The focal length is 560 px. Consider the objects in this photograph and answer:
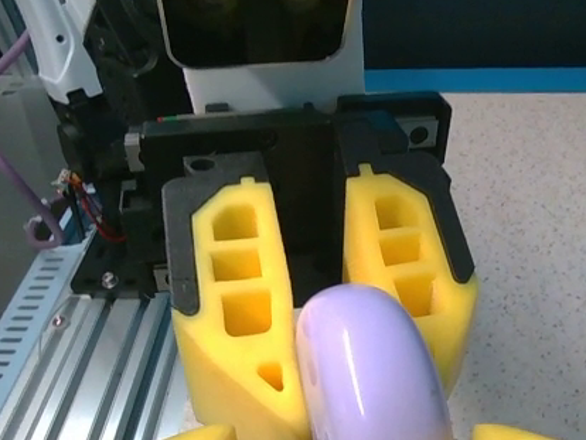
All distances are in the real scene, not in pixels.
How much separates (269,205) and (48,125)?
63.7 cm

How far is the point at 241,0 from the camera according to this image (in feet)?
0.415

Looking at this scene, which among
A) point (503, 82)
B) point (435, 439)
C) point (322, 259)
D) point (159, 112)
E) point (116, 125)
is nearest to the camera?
point (435, 439)

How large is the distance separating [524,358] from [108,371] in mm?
311

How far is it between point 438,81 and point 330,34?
2.063 ft

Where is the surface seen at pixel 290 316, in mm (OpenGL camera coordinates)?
(0, -20, -117)

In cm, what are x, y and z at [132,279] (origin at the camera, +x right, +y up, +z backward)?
(-13.2, -5.0, -47.0)

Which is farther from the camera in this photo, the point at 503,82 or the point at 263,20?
the point at 503,82

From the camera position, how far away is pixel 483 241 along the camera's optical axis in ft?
1.590

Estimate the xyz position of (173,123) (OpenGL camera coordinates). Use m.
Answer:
(-0.032, 0.026, -0.158)

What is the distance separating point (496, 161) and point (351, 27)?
464mm

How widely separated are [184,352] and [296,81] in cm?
8.6

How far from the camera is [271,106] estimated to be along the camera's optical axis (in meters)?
0.169

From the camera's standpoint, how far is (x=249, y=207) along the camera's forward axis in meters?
0.133

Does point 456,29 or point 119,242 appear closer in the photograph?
point 119,242

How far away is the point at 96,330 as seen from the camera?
1.483 feet

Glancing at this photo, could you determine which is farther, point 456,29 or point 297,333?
point 456,29

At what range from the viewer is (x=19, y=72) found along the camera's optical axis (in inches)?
29.32

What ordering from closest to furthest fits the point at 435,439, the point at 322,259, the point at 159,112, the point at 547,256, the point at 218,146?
1. the point at 435,439
2. the point at 218,146
3. the point at 322,259
4. the point at 159,112
5. the point at 547,256

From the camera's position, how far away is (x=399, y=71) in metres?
0.750

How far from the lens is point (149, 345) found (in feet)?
1.432

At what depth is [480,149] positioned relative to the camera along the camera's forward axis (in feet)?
1.933

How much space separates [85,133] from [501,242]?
35.3cm
